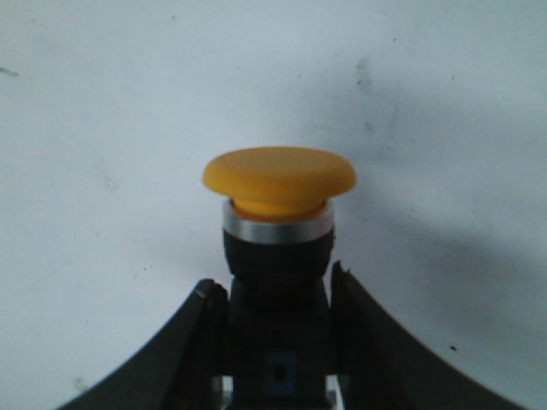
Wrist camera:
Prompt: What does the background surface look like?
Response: It is a plain, pale whitish surface with a few dark specks and smudges.

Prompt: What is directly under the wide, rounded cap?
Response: A silver-coloured ring is directly under the cap.

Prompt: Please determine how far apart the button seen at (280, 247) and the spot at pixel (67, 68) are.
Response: approx 16.6 centimeters

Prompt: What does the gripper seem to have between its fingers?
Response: It seems to be holding a push button with a rounded yellow-orange cap and a black body.

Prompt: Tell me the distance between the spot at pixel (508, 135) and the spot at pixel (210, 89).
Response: About 13.3 centimeters.

